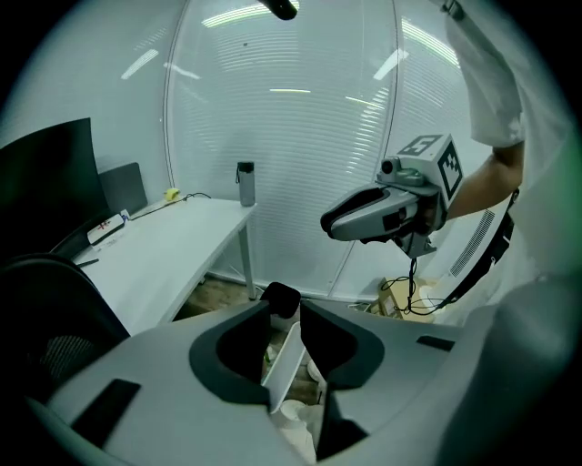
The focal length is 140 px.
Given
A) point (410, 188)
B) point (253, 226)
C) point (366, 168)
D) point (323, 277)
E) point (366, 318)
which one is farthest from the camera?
point (323, 277)

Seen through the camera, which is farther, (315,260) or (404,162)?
(315,260)

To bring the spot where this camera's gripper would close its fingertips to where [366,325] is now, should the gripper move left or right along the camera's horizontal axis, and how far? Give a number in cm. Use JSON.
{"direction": "right", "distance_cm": 3.2}

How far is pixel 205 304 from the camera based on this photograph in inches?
35.17

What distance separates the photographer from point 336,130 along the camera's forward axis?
0.492 meters

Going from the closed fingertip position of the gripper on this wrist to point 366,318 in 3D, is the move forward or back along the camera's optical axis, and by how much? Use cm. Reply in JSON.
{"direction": "back", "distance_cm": 4.5}

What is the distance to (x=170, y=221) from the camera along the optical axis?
455 mm

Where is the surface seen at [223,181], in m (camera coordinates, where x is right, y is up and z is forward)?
(-0.358, 0.284, 0.682)

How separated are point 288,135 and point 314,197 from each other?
1.028 ft

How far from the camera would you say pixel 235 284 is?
3.591 feet

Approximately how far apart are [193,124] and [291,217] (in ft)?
2.468

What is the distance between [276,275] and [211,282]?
597 mm

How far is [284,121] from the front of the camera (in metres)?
0.500

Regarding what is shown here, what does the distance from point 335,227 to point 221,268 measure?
1.155 m

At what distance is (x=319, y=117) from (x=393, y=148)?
363 mm

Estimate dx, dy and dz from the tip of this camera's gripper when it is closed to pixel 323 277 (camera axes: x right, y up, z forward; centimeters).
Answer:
(23.9, -26.1, 83.8)

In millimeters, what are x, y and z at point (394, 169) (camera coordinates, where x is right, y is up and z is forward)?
(134, 81, 141)

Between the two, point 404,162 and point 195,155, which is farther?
point 195,155

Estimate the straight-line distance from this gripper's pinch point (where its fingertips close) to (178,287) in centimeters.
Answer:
28.9

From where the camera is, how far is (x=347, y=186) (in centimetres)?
61.2

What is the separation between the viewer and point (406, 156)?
0.125 meters

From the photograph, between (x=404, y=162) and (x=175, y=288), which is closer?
(x=404, y=162)

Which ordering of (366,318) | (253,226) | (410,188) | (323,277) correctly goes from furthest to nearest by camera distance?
(323,277) > (253,226) > (410,188) > (366,318)

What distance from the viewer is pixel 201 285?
102.4cm

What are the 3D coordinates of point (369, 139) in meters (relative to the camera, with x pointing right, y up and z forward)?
(0.356, 0.415, 0.485)

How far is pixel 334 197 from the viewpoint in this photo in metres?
0.650

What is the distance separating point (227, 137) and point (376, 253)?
106.1 cm
